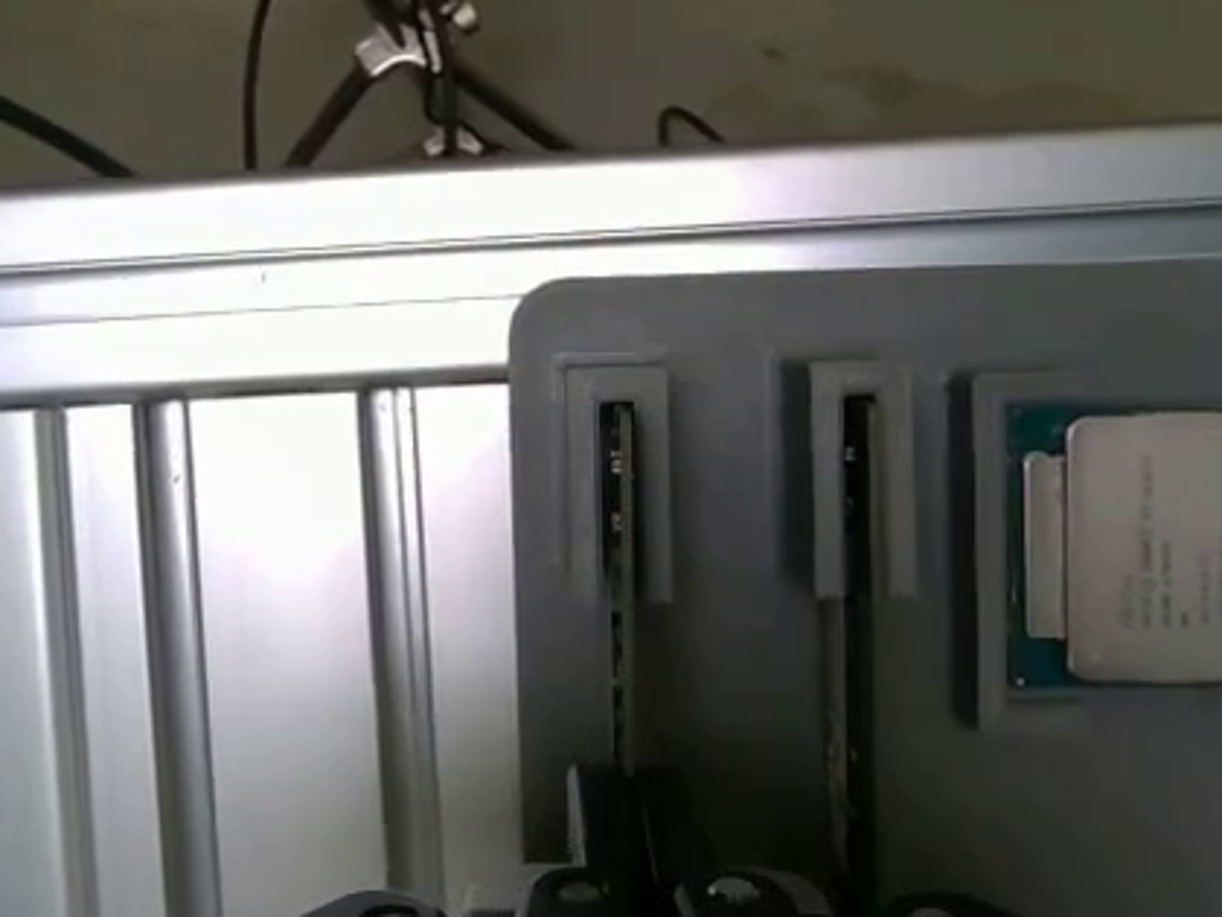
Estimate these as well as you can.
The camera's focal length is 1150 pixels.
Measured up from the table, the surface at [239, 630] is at 0 mm.
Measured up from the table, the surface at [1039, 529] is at 19 mm.
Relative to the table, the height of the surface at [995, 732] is 15 mm.
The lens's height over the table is 199 mm.
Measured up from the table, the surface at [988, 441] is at 18 mm.
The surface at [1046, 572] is 19 mm above the table.
